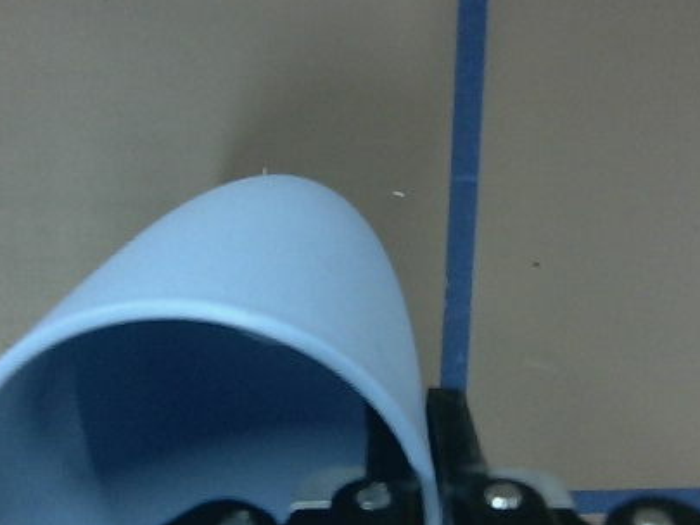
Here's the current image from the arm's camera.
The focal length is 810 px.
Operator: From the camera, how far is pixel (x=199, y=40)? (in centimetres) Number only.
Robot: 25.0
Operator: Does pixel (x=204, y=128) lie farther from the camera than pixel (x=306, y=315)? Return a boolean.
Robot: True
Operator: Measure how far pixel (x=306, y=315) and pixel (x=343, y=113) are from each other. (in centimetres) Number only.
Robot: 14.2
